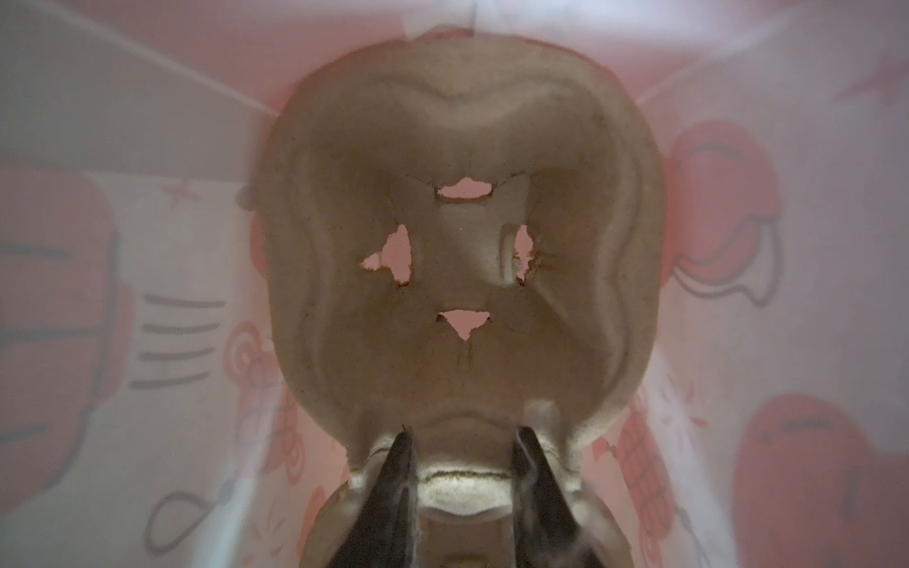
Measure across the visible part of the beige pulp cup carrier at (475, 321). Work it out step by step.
Real size ~ 12.5 cm
Opposite edges: (441, 36), (501, 538)
Apparent size = sqrt((501 - 441)**2 + (538 - 36)**2) = 506 px
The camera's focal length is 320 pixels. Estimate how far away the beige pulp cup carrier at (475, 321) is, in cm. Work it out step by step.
Distance = focal length * real size / apparent size = 320 * 12.5 / 506 = 7.9 cm
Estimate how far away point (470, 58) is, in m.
0.073
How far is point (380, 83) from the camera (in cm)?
7.5
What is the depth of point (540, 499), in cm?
6.7
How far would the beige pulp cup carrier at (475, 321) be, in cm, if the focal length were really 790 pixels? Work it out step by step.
Distance = focal length * real size / apparent size = 790 * 12.5 / 506 = 19.5 cm
